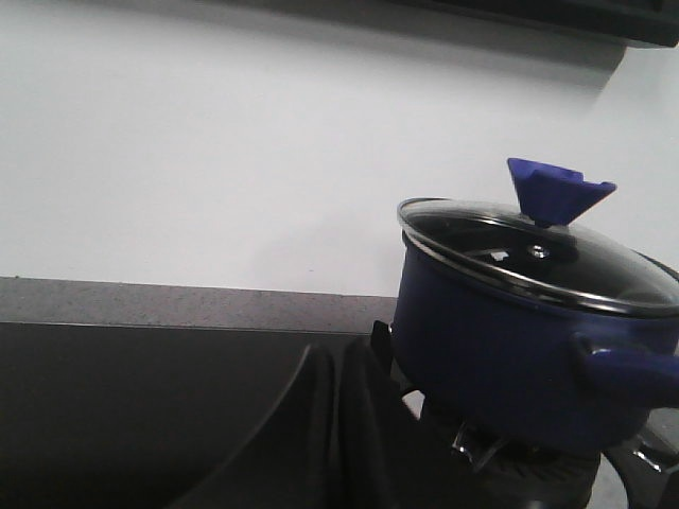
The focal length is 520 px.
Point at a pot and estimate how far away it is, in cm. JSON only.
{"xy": [536, 328], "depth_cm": 24.6}
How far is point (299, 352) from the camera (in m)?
0.449
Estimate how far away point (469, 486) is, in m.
0.067
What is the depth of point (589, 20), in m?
0.472
